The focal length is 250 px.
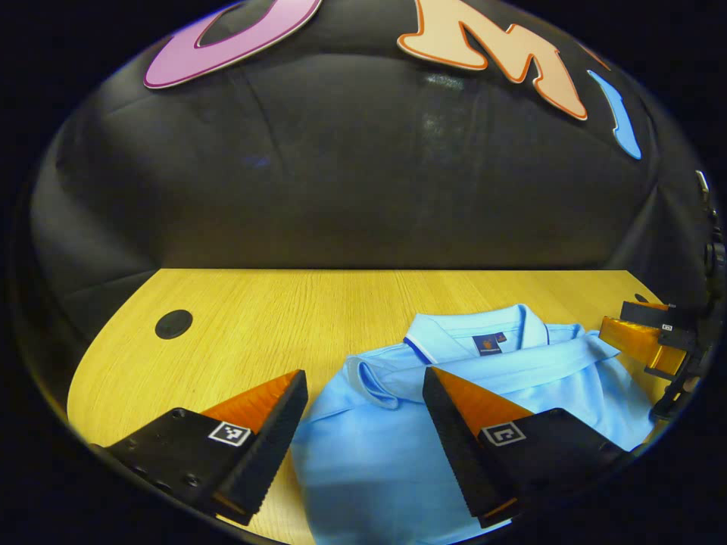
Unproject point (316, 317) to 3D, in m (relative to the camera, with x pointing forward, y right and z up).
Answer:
(0.215, -0.043, -0.047)

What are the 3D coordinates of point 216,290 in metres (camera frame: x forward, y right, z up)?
(0.244, -0.170, -0.022)

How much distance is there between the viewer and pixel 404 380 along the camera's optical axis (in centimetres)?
15.6

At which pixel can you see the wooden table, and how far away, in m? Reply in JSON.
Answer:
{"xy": [276, 317], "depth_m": 0.212}

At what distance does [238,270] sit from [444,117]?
31.9cm

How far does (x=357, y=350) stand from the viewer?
0.185m

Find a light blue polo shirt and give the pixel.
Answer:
[375, 454]

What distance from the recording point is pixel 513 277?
29.9cm

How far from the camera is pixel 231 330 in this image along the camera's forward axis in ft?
0.632

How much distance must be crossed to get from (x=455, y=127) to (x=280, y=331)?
29.5 centimetres

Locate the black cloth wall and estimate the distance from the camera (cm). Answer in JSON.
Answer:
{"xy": [367, 190], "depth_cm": 24.7}

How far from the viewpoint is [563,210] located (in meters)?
0.264

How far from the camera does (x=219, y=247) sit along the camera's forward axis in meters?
0.269

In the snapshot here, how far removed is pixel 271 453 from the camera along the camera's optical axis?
66mm

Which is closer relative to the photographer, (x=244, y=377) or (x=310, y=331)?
(x=244, y=377)

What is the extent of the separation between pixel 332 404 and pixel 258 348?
8.1 centimetres

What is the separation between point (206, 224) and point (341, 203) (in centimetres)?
17.2

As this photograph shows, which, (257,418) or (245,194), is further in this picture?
(245,194)

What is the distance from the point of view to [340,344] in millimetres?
189

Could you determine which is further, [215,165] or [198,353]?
[215,165]
